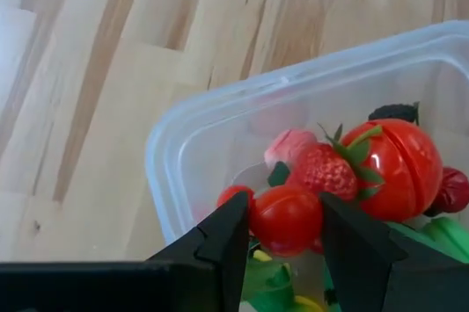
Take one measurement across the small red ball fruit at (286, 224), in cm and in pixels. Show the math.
True size ≈ 2.4 cm
Endpoints: (286, 185), (286, 256)
Size in the image = 256 − 185 = 71 px
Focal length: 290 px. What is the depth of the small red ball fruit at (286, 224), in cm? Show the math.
Distance from the camera = focal length × true size ÷ size in the image = 290 × 2.4 ÷ 71 = 9.8 cm
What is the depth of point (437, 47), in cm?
20.7
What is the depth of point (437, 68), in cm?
20.3
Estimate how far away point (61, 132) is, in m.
0.177
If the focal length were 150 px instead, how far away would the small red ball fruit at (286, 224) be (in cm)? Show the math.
Distance from the camera = focal length × true size ÷ size in the image = 150 × 2.4 ÷ 71 = 5.1 cm
